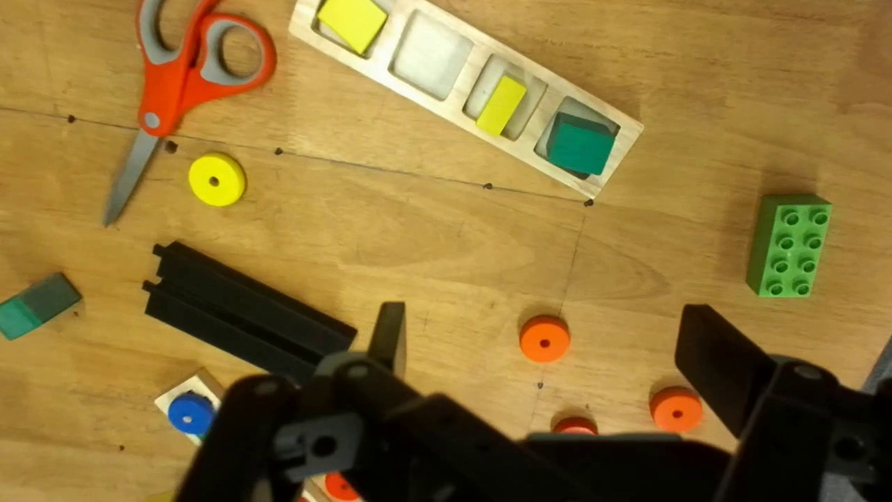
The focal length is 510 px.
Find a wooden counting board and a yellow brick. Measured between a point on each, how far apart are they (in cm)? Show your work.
Wooden counting board: at (398, 39), depth ≈ 30.2 cm
Yellow brick: at (509, 91), depth ≈ 28.9 cm
Gap across the image ≈ 7.3 cm
Depth gap = 30.2 - 28.9 = 1.3 cm
Total distance = √(gap across the image² + depth gap²) = √(7.3² + 1.3²) = 7.4 cm
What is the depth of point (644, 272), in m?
0.356
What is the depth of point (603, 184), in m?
0.327
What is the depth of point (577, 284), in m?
0.365
